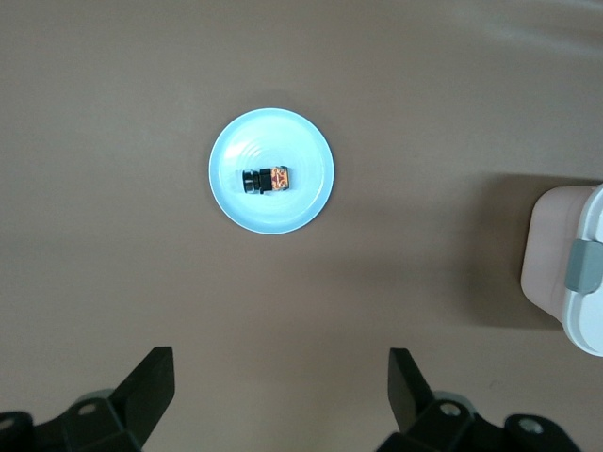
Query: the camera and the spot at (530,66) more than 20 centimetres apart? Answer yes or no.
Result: yes
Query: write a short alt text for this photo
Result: small dark object on a blue plate, seen from above
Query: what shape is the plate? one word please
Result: round
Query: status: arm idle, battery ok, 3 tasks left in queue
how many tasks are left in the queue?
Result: 3 tasks
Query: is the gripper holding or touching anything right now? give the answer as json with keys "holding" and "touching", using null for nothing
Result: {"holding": null, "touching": null}
